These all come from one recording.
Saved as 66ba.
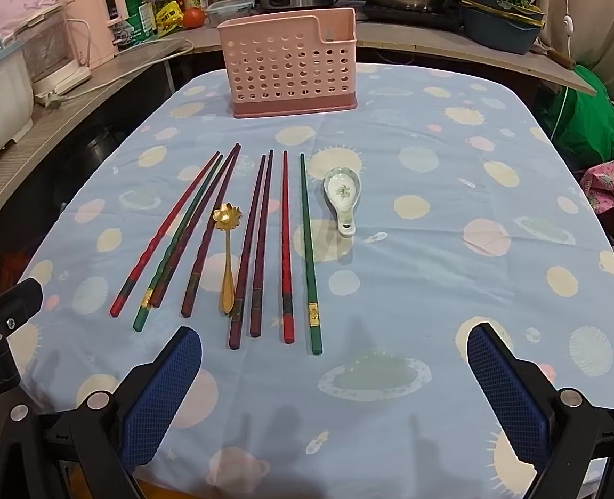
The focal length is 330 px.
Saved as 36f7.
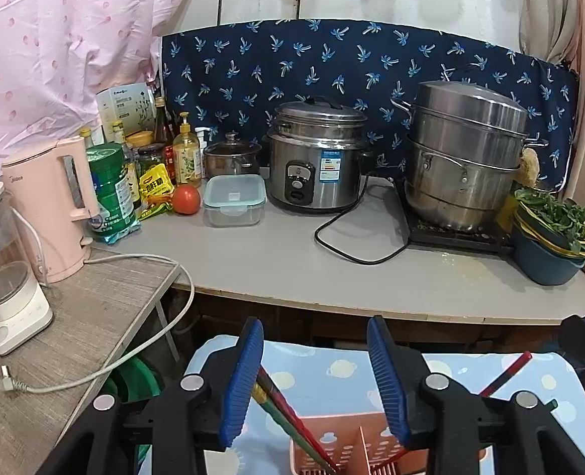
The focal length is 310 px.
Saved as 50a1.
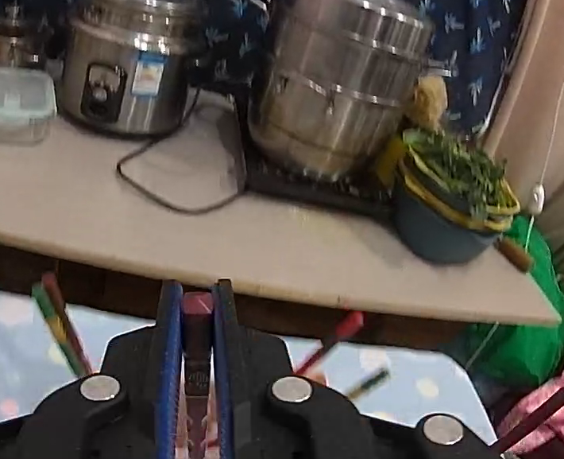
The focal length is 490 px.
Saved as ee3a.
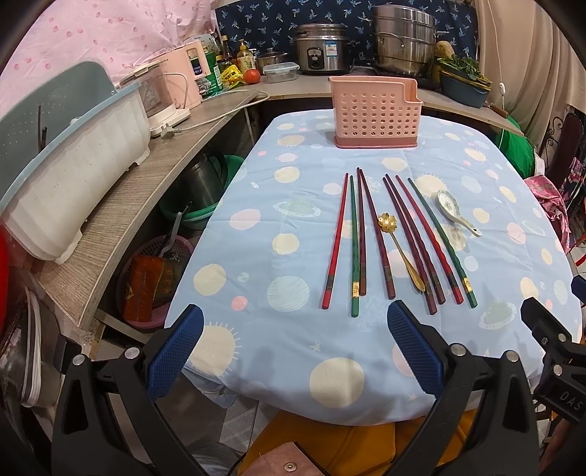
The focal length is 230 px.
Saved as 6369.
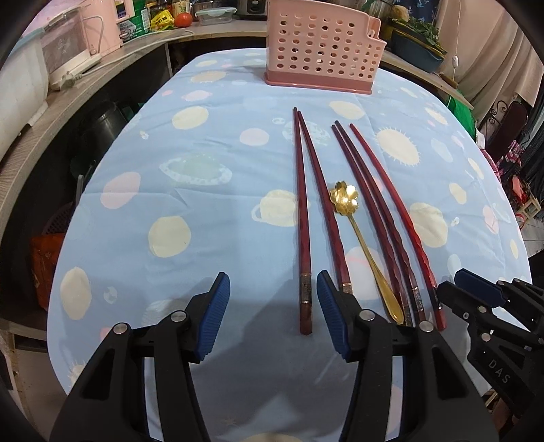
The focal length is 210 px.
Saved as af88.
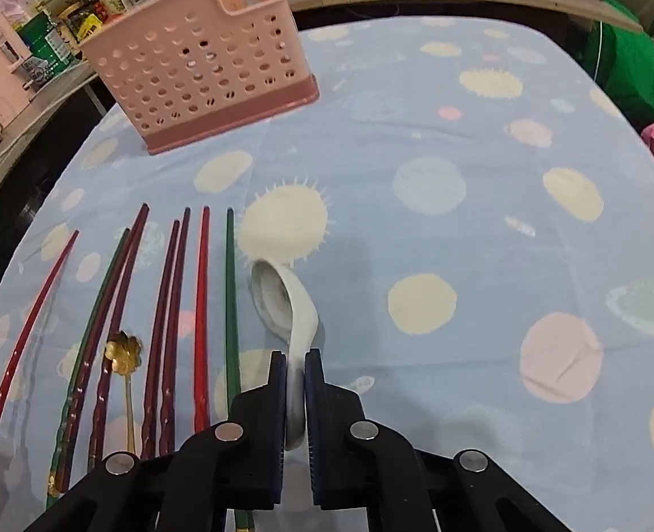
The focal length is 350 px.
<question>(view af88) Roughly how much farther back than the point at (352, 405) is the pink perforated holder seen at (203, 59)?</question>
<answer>16.5 centimeters</answer>
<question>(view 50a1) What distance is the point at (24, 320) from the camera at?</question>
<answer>49.9 centimeters</answer>
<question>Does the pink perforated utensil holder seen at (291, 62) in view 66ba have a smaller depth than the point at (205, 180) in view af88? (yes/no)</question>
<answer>no</answer>
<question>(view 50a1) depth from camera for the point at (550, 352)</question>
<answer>99.7 centimeters</answer>
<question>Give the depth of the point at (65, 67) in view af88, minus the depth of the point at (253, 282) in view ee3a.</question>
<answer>32.9 centimeters</answer>
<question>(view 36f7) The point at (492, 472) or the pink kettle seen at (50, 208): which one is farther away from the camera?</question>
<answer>the pink kettle seen at (50, 208)</answer>
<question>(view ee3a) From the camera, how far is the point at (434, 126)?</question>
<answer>48.5 centimeters</answer>
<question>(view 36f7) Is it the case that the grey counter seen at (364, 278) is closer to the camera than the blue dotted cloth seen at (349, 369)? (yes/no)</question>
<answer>no</answer>
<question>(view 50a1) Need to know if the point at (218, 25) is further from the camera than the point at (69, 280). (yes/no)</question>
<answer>yes</answer>
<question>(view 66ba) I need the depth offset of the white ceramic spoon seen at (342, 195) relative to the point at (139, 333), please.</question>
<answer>8.0 centimeters</answer>
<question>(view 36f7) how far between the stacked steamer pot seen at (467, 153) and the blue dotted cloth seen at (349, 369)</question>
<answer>47.4 centimeters</answer>
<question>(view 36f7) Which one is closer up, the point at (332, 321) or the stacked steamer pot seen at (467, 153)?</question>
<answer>the stacked steamer pot seen at (467, 153)</answer>
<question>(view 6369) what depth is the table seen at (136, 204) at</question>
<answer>15.6 centimeters</answer>
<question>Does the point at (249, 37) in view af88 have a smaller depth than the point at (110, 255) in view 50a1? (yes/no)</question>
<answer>yes</answer>
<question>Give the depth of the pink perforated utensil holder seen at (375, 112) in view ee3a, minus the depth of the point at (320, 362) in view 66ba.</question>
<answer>14.3 centimeters</answer>
